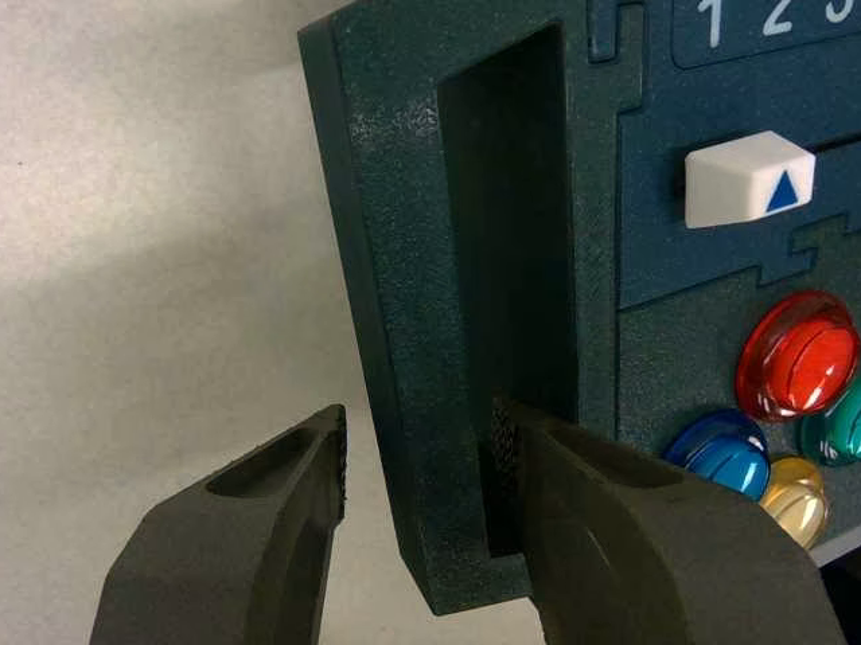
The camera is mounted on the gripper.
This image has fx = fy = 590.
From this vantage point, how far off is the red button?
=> 13 cm
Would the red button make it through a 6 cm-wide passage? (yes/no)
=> yes
